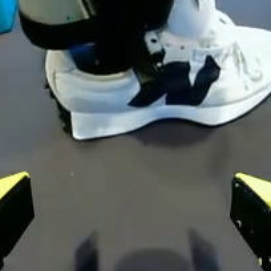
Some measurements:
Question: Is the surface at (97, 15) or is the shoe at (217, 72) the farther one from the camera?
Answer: the shoe at (217, 72)

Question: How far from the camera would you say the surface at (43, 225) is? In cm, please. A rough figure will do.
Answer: 27 centimetres

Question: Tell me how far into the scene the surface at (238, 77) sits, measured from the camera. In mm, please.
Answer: 283 millimetres

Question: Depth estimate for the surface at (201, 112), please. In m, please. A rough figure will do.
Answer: 0.30 metres

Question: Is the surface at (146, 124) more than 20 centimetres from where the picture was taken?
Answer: yes

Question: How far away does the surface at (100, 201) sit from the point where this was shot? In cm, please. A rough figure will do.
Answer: 28 centimetres

